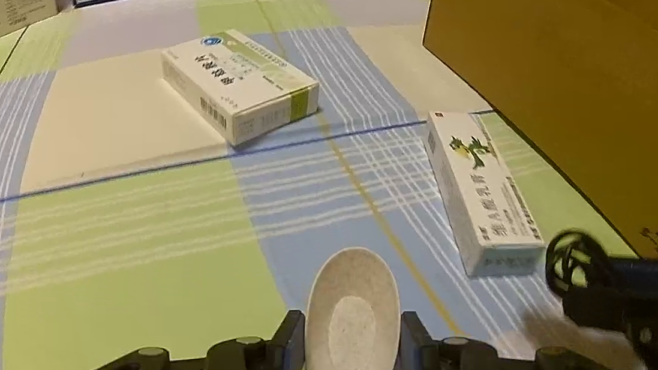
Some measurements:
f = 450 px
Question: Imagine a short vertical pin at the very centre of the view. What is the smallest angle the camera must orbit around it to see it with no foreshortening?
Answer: approximately 43 deg

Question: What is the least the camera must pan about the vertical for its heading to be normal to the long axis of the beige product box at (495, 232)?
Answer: approximately 84 deg

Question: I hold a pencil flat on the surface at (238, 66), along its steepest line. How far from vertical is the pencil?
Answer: approximately 90 deg

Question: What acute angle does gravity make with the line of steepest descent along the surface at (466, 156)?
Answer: approximately 87 deg

